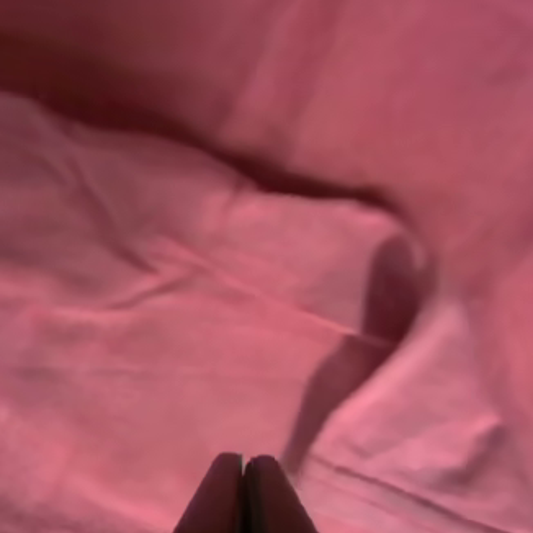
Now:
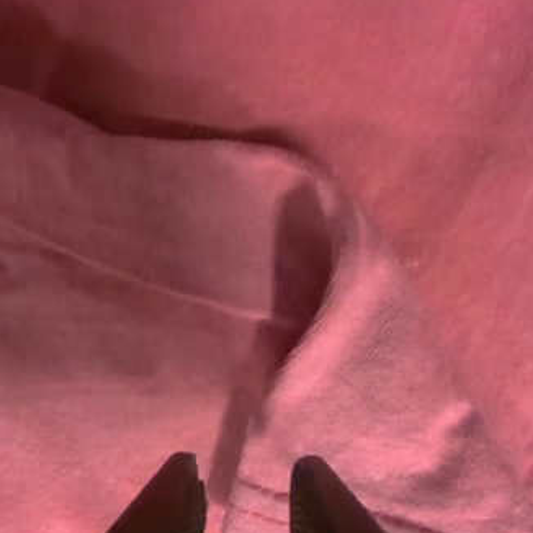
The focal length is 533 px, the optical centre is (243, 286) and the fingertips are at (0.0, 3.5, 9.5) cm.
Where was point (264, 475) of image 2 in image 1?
[331, 454]
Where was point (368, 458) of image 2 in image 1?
[412, 453]
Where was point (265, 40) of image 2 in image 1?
[383, 124]
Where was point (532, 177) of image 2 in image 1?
out of view
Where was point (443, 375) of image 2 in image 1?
[481, 396]
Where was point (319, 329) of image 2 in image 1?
[400, 353]
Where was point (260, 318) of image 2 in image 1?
[352, 334]
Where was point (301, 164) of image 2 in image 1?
[400, 224]
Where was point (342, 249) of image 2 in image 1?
[426, 297]
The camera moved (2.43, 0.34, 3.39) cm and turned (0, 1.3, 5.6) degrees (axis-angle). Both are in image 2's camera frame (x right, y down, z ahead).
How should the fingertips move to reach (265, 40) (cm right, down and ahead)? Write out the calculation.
In image 1: (383, 124)
Lens distortion: small
Corrected for the turn = (383, 124) rotated by (0, -1.3, -5.6) degrees = (354, 113)
Disparity in x = 354 - 265 = 89 px
Pixels from centre = 354 - 243 = 111 px
Depth = (focal length · move right - pixels from centre · move ahead) / disparity = (533 · 2.43 - 111 · 3.39) / 89 = (1295.19 - 376.29) / 89 = 918.9 / 89 = 10.3 cm
Right of the camera = (x - centre x) · depth / focal length = (265 - 243) · 10.3 / 533 = 0.4 cm
Down from the camera = (y - centre y) · depth / focal length = (40 - 286) · 10.3 / 533 = -4.8 cm
Offset = (right, down, depth) - fingertips = (0.4, -4.8, 10.3) - (0.0, 3.5, 9.5) = (0.4, -8.3, 0.8) cm
Between the fingers? no
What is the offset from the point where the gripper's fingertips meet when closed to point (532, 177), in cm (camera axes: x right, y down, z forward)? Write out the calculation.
In image 1: out of view, so can't triangulate
Estimated depth ≈ 10.6 cm
Right of the camera = (x - centre x) · depth / focal length = (532 - 243) · 10.6 / 533 = 5.7 cm
Down from the camera = (y - centre y) · depth / focal length = (177 - 286) · 10.6 / 533 = -2.2 cm
Offset = (right, down, depth) - fingertips = (5.7, -2.2, 10.6) - (0.0, 3.5, 9.5) = (5.7, -5.7, 1.1) cm
Between the fingers? no
